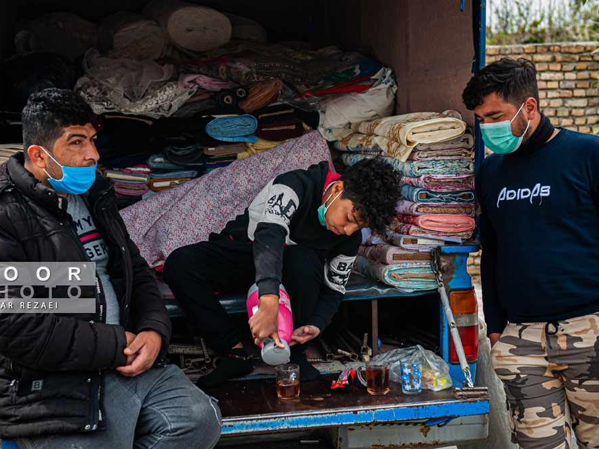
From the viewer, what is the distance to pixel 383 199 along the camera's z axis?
2.72 meters

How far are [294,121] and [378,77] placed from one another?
2.15ft

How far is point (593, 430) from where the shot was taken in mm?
2225

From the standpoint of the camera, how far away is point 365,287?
3136 millimetres

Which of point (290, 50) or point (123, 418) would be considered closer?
point (123, 418)

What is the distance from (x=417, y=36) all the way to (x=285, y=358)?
88.8 inches

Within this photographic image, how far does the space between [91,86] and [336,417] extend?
271 cm

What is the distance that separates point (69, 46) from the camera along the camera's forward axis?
435 cm

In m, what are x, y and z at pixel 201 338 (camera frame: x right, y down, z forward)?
(-0.53, 0.62, 3.21)

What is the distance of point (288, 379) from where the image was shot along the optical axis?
2.65 metres

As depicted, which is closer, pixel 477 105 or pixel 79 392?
pixel 79 392

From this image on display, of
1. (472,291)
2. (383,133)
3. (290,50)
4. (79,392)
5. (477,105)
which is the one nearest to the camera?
(79,392)

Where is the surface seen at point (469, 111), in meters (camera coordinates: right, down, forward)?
(0.94, -0.63, 3.28)

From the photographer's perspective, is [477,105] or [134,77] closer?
[477,105]

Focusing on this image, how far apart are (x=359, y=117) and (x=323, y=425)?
2324 millimetres

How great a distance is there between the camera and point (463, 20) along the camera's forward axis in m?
3.27

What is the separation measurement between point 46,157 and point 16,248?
0.37 m

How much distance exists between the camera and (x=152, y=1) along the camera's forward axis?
15.1ft

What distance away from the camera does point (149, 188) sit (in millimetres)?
4094

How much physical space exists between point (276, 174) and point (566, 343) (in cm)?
227

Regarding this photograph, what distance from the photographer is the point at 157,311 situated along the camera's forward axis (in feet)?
8.04

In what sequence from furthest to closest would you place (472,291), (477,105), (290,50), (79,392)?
(290,50) > (472,291) > (477,105) > (79,392)

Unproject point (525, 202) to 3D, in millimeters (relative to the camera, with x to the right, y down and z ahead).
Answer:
(871, -83, 2288)
